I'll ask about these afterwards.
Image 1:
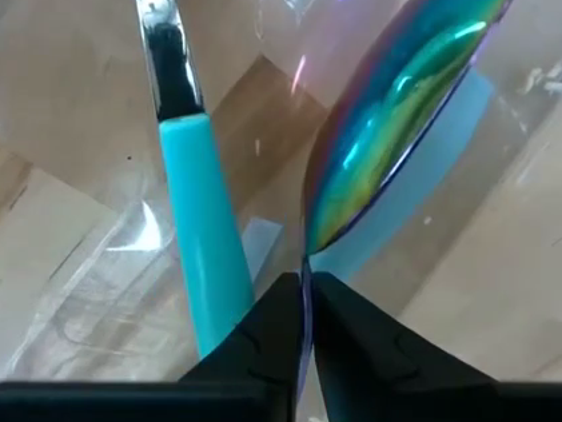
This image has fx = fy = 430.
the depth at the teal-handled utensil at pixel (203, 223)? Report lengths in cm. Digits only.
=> 9.6
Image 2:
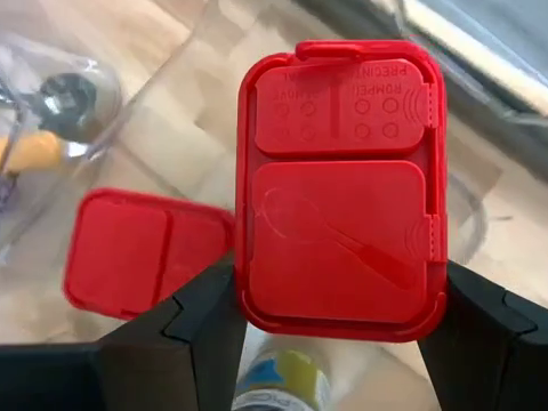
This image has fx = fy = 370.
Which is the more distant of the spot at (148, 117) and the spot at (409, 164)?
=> spot at (148, 117)
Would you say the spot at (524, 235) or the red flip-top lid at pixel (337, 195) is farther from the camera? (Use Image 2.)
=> spot at (524, 235)
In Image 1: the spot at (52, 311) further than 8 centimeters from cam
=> yes
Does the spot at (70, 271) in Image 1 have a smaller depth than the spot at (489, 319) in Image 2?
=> no
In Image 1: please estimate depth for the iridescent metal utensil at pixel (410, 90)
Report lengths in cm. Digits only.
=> 9.8
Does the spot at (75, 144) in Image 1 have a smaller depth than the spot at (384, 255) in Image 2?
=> no
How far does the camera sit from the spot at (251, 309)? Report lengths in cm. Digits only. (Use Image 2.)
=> 8.5
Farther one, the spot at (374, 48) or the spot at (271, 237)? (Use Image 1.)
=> spot at (271, 237)
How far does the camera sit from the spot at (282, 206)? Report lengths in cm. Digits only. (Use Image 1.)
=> 11.4
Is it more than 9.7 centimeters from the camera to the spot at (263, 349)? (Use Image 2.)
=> yes
